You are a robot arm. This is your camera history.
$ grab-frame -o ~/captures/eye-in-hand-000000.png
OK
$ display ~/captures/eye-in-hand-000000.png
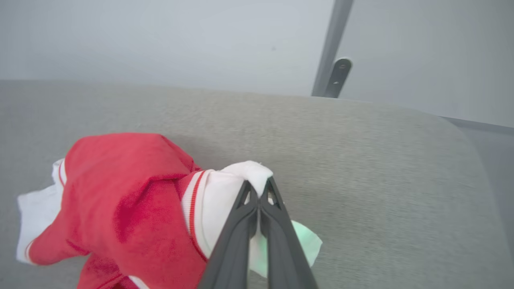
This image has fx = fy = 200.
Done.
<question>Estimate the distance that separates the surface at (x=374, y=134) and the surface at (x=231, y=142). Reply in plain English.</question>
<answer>About 20.5 centimetres, straight-line.</answer>
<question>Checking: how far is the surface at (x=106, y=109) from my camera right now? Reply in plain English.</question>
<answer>It's 31.1 centimetres away.</answer>
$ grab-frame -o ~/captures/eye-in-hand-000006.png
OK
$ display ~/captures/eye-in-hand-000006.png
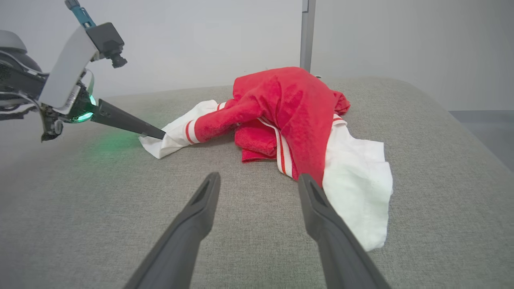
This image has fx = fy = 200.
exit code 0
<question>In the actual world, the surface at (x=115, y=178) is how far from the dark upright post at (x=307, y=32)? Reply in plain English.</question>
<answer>About 57.9 centimetres apart.</answer>
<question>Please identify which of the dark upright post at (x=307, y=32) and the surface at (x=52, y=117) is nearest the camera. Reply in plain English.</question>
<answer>The surface at (x=52, y=117).</answer>
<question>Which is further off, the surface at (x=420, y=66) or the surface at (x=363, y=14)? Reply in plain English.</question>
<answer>The surface at (x=420, y=66) is farther.</answer>
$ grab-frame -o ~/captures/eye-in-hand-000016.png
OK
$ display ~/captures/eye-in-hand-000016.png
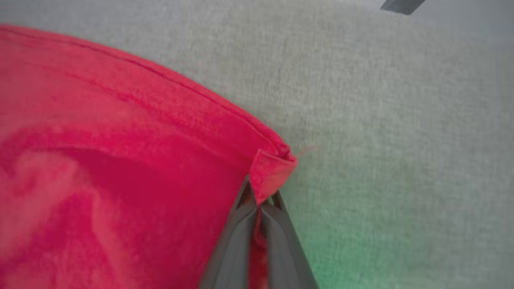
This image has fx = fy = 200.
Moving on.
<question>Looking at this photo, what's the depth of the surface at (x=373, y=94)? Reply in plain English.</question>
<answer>13.9 centimetres from the camera.</answer>
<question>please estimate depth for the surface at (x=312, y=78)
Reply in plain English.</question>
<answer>13.8 centimetres from the camera.</answer>
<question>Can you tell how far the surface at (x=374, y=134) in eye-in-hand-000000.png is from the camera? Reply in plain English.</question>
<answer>The surface at (x=374, y=134) in eye-in-hand-000000.png sits about 28.4 centimetres away.</answer>
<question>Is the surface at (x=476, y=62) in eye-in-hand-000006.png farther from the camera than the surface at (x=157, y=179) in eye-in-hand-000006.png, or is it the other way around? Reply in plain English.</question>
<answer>Probably the surface at (x=476, y=62) in eye-in-hand-000006.png.</answer>
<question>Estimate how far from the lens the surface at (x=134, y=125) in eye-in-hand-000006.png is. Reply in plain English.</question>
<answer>That's 25.5 centimetres.</answer>
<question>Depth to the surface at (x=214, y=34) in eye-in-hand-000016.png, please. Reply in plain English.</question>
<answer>Around 14.1 centimetres.</answer>
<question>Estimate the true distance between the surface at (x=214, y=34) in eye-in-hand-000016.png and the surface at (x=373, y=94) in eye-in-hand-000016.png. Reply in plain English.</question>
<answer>The distance is about 12.1 centimetres.</answer>
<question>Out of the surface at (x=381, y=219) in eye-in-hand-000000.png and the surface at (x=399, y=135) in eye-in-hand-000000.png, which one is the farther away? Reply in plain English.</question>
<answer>The surface at (x=399, y=135) in eye-in-hand-000000.png is farther.</answer>
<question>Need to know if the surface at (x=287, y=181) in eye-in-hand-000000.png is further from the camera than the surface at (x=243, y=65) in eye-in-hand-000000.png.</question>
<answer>no</answer>
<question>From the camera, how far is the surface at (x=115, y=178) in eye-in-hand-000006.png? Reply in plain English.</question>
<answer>Roughly 25.2 centimetres.</answer>
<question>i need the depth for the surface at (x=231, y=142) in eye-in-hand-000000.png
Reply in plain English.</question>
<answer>Around 27.4 centimetres.</answer>
